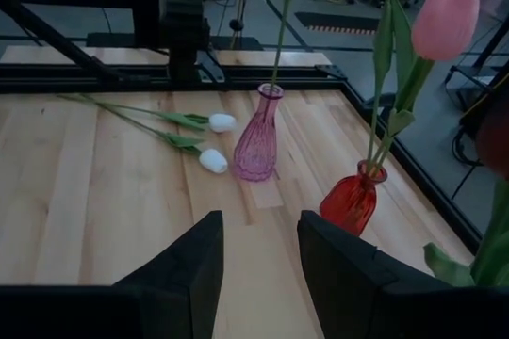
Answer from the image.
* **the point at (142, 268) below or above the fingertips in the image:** below
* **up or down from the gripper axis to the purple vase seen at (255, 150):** down
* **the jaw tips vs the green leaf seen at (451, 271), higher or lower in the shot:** higher
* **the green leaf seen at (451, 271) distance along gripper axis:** 0.7 centimetres
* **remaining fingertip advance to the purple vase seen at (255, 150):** 34.2 centimetres
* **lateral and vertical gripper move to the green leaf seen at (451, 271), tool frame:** 7.8 centimetres to the right; 2.7 centimetres down
